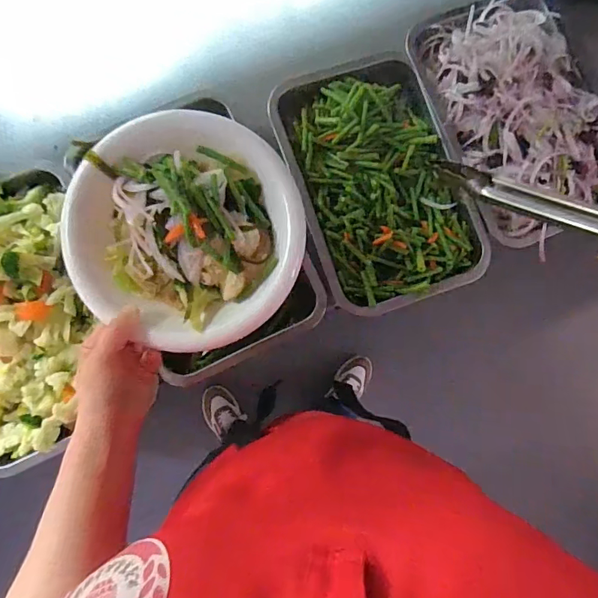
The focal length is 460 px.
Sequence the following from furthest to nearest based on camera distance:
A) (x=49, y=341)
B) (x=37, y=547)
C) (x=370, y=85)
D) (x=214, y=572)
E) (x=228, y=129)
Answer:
(x=370, y=85), (x=49, y=341), (x=228, y=129), (x=37, y=547), (x=214, y=572)

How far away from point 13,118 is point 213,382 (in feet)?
2.72

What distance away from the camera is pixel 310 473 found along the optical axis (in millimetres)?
279

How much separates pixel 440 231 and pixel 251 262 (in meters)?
0.26

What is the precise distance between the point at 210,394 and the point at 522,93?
99.3 centimetres

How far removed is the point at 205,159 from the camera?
42.6 centimetres

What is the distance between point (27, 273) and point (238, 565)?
1.310 ft

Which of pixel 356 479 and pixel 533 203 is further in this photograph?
pixel 533 203

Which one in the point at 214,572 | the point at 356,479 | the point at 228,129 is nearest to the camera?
the point at 214,572

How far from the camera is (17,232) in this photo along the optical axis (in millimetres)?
481

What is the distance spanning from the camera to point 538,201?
390 mm

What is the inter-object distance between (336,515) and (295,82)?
0.49m

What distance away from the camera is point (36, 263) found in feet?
1.57

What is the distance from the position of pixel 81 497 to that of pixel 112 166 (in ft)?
0.93

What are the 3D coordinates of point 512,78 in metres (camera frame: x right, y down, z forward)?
(0.253, -0.262, 0.550)

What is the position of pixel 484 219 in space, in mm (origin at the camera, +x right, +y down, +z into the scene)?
(224, -96, 559)

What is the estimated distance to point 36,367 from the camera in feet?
1.62

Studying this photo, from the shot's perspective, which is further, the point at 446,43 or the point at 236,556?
the point at 446,43

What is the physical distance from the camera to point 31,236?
0.49 m

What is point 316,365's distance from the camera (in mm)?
1287

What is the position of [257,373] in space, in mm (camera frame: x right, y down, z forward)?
(-112, 201, 1263)

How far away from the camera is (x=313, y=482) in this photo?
10.44 inches

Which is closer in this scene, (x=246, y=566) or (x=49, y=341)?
(x=246, y=566)
